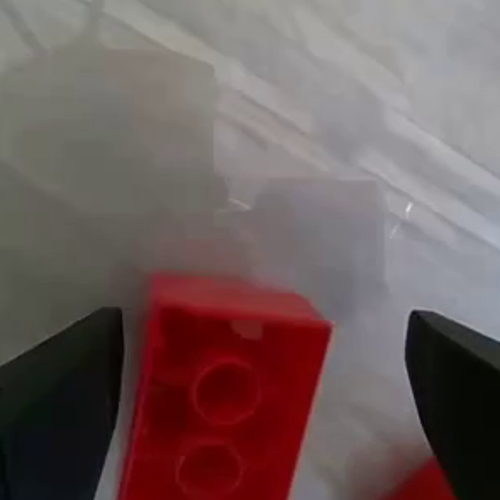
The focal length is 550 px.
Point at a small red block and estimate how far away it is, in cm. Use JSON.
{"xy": [238, 336], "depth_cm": 9.8}
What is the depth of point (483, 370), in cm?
8.3
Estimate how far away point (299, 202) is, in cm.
11.6
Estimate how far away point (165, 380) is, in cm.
9.8
